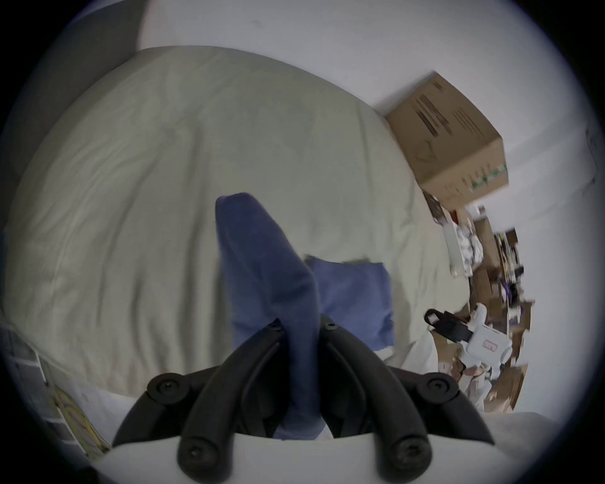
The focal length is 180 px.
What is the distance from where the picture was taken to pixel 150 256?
0.191 m

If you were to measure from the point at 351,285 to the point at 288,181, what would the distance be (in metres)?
0.233

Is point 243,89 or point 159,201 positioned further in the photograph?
point 243,89

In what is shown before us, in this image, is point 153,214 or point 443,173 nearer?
point 153,214

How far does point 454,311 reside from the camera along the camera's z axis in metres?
0.569

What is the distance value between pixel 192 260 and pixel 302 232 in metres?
0.189

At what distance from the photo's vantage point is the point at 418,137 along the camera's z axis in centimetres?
68.8

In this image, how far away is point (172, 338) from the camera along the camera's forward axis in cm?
17.4

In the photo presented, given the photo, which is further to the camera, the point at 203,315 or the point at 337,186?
the point at 337,186

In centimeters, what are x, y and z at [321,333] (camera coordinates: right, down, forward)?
(1.0, 4.9, 8.9)

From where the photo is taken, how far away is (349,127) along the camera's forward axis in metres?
0.559

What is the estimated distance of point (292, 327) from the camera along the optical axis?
0.302 ft

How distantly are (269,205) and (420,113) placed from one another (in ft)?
3.260

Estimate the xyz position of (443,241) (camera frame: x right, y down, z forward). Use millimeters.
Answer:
(658, -8, 672)

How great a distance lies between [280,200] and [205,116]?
274 mm

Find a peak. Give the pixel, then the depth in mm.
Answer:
[259,261], 114 mm

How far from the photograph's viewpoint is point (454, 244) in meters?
0.652

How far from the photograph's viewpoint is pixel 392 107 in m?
0.822
